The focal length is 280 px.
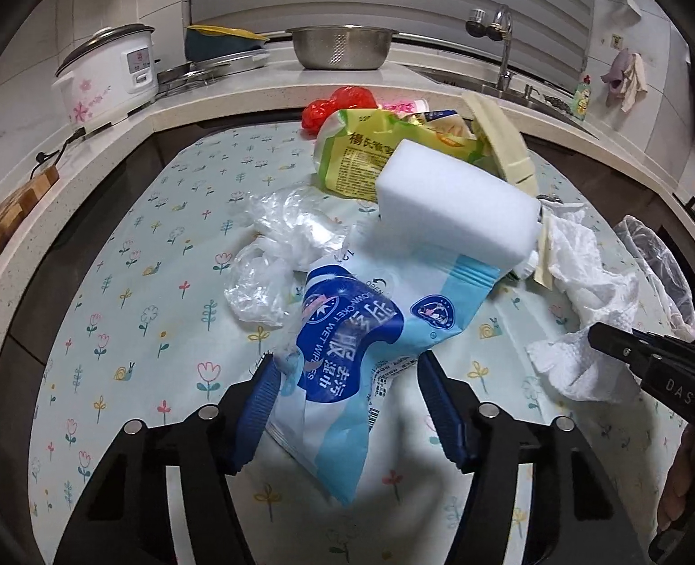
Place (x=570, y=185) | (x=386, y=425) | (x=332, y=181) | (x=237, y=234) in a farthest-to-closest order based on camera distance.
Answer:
1. (x=570, y=185)
2. (x=332, y=181)
3. (x=237, y=234)
4. (x=386, y=425)

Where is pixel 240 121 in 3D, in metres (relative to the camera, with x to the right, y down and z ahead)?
(-0.189, -0.283, 0.405)

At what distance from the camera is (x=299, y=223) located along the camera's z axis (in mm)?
169

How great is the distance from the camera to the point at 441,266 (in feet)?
0.361

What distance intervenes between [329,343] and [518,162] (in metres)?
0.167

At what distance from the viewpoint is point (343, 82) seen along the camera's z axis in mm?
379

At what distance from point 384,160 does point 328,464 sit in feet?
0.763

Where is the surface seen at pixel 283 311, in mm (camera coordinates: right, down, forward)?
(-40, 18, 167)

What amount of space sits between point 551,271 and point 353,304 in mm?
171

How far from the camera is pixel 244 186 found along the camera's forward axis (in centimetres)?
28.2

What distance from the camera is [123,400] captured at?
12.6 centimetres

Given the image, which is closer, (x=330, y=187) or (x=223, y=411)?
(x=223, y=411)

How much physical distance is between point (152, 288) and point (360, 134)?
224mm

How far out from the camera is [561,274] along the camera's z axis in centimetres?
16.8

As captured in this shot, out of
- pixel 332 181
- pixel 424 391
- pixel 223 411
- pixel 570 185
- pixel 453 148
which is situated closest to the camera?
pixel 223 411

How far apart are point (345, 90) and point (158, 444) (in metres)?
0.392

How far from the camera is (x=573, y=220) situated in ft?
0.588

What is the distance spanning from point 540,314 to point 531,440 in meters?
0.149

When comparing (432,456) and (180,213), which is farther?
(180,213)

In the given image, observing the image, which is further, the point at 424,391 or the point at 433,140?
the point at 433,140

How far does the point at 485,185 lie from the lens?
0.091m

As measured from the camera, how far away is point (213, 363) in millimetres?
151

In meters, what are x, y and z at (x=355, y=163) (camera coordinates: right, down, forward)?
(0.008, -0.110, 0.241)
